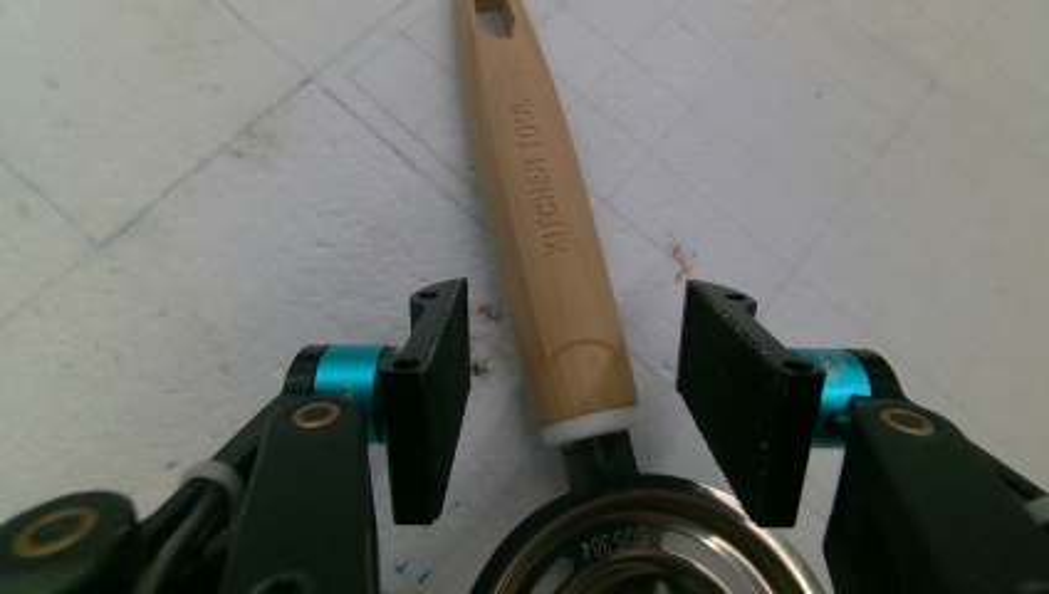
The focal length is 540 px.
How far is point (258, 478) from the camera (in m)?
0.056
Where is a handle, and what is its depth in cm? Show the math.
Location: (540, 216)
Edge pixels: (489, 227), (588, 204)
Size in the image = √((588 − 489)² + (227 − 204)²) = 102 px
Physical size ≈ 2.2 cm
Distance = focal length × physical size / size in the image = 540 × 2.2 / 102 = 11.6 cm
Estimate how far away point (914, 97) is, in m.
0.153
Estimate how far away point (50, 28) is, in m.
0.132
